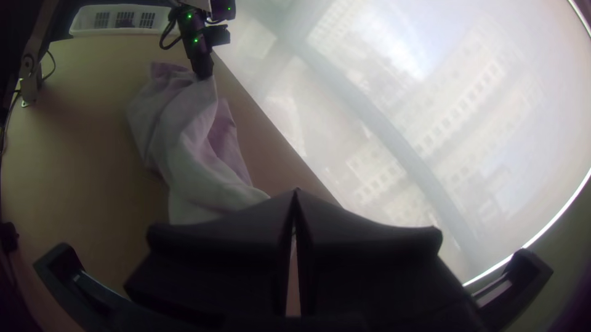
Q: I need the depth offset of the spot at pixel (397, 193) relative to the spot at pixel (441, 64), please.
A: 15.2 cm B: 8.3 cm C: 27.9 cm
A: A: 15.2 cm
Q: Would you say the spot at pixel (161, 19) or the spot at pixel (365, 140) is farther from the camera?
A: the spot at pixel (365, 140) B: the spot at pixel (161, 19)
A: B: the spot at pixel (161, 19)
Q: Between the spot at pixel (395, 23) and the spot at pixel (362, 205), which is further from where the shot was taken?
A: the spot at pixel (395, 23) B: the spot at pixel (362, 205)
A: B: the spot at pixel (362, 205)
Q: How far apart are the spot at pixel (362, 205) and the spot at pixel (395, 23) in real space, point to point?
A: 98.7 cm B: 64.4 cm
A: B: 64.4 cm
